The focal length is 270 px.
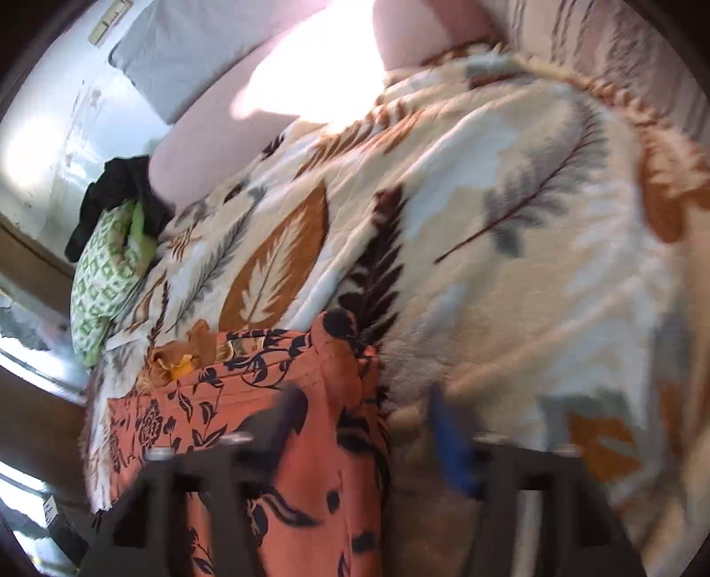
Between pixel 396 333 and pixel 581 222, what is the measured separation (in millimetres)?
136

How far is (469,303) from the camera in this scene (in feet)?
0.449

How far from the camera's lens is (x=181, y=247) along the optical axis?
41.1cm

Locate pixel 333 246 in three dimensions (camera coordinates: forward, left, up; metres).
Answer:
(0.211, 0.021, 0.053)

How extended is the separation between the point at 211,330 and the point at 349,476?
194mm

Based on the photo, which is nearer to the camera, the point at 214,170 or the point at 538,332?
the point at 538,332

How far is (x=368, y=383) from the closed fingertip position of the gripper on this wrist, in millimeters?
4

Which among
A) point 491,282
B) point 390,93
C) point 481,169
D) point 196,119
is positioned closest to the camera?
point 491,282

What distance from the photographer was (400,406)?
13.3cm

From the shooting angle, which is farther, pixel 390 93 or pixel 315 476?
pixel 390 93

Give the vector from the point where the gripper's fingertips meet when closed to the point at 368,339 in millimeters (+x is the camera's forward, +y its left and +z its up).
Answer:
(34, -4, 21)

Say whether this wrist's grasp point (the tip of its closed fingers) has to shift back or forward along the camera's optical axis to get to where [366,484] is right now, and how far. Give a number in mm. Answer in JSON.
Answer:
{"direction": "back", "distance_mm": 29}

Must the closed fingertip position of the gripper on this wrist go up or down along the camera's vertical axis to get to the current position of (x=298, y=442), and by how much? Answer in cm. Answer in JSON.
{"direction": "down", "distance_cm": 2.8}

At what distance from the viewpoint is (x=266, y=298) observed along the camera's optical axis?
0.764 ft

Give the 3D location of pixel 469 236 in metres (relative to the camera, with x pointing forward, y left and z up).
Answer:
(0.153, -0.067, 0.047)

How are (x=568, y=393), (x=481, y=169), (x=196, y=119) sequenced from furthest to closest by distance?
(x=196, y=119)
(x=481, y=169)
(x=568, y=393)

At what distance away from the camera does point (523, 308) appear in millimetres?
120

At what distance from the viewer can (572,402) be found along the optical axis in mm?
89

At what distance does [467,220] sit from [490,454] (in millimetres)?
139

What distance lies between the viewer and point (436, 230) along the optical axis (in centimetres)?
16.7

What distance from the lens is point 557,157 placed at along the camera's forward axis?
139 millimetres

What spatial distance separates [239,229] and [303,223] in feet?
0.389

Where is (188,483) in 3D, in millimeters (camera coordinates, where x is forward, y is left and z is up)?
(63, 56, -55)

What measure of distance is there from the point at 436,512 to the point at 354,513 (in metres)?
0.040

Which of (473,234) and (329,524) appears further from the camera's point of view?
(473,234)

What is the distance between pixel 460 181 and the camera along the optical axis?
0.169m
